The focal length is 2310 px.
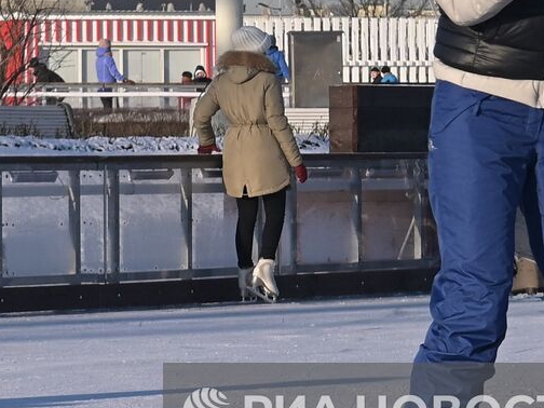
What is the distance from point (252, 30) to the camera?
12.9 meters

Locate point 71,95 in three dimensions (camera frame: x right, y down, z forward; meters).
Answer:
(-3.55, -1.92, 40.80)

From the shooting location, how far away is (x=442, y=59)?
467 cm

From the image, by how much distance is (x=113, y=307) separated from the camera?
12128 millimetres

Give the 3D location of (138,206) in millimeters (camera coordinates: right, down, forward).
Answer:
(-713, 15, 12357)

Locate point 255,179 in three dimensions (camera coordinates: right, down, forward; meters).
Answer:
(-0.09, -0.13, 12.24)

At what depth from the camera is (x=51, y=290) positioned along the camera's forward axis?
1189cm

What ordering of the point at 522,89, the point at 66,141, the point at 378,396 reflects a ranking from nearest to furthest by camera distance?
the point at 522,89, the point at 378,396, the point at 66,141

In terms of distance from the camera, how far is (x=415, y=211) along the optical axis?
44.1 feet

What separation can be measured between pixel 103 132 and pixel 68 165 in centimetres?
1878

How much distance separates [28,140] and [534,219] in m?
20.8

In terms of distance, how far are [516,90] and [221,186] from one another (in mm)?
8266

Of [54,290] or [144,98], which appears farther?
[144,98]

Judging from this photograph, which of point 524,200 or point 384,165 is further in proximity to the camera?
point 384,165

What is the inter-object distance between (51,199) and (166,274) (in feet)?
2.76

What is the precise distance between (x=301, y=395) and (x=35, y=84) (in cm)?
2633

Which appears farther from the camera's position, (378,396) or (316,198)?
(316,198)

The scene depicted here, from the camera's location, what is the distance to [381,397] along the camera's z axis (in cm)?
773

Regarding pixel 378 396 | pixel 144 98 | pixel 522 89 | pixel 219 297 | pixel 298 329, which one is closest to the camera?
pixel 522 89

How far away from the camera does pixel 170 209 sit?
12.5 m

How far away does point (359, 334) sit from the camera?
1046cm

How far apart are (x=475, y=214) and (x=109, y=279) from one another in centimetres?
776

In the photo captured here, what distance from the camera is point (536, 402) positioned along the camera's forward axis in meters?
7.50
